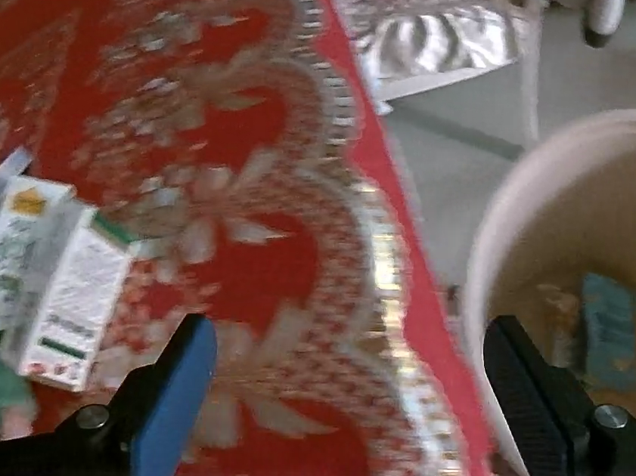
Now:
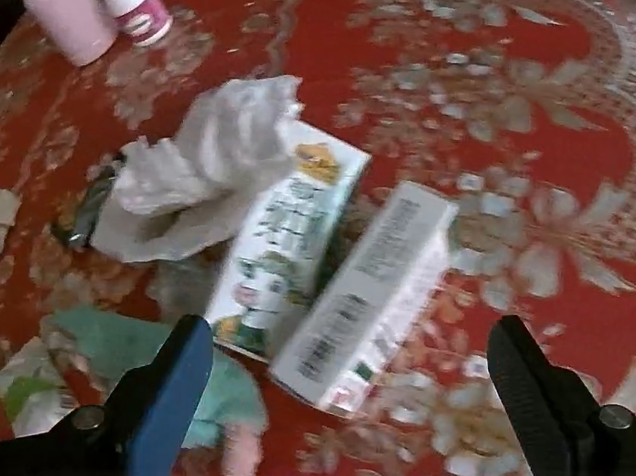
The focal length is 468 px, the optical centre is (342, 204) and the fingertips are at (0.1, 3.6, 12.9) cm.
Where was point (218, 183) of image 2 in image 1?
out of view
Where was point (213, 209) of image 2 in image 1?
out of view
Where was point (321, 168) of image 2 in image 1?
[33, 205]
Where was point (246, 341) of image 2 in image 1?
out of view
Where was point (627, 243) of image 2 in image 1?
[275, 195]
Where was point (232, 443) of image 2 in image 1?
[4, 420]
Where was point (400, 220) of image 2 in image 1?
[58, 229]
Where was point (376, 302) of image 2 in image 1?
[41, 294]
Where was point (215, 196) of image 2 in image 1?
out of view
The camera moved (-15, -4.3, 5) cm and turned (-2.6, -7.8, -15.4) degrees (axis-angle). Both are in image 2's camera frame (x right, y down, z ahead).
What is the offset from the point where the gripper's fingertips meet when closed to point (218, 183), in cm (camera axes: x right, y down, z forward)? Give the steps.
In image 1: out of view, so can't triangulate
Depth: about 21.8 cm
Right of the camera = (x - centre x) * depth / focal length = (218 - 342) * 21.8 / 468 = -5.8 cm
Down from the camera = (y - centre y) * depth / focal length = (183 - 204) * 21.8 / 468 = -1.0 cm
Offset = (right, down, depth) - fingertips = (-5.8, -1.0, 21.8) - (0.1, 3.6, 12.9) = (-5.9, -4.6, 8.9) cm
Is that point where the fingertips would close? no
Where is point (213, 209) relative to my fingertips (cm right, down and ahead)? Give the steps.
In image 1: out of view, so can't triangulate
Depth: about 23.0 cm
Right of the camera: about -6.5 cm
Down from the camera: about 0.3 cm
Offset = (right, down, depth) - fingertips = (-6.5, 0.3, 23.0) - (0.1, 3.6, 12.9) = (-6.6, -3.3, 10.1) cm
Is that point where the fingertips would close? no
